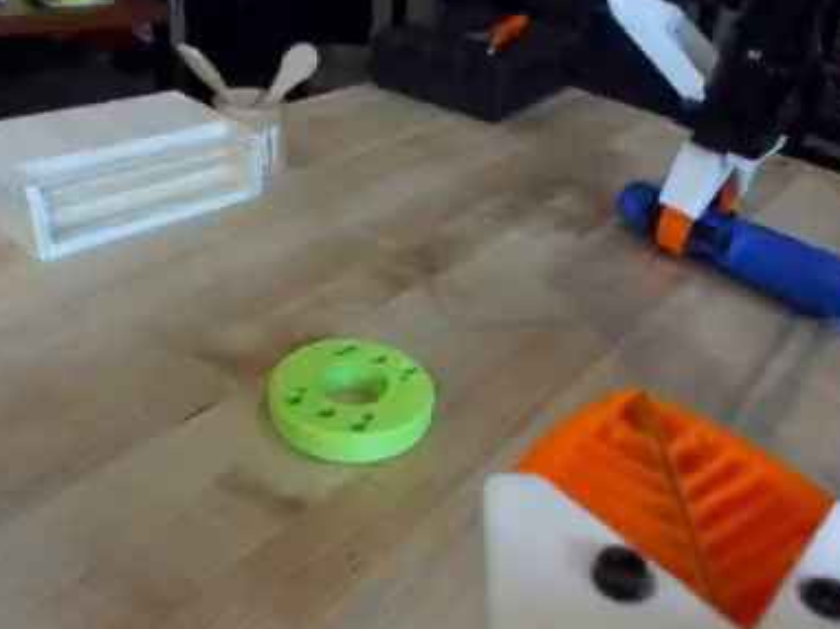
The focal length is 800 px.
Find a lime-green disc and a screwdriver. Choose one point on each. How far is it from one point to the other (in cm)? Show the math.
Lime-green disc: pixel (348, 385), depth ≈ 45.3 cm
Screwdriver: pixel (797, 273), depth ≈ 60.1 cm
Difference across the image ≈ 33.0 cm
Depth difference = 60.1 - 45.3 = 14.8 cm
Total distance = √(difference across the image² + depth difference²) = √(33.0² + 14.8²) = 36.2 cm
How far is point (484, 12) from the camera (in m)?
0.99
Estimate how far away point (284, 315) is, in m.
0.52
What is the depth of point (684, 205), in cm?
61.2
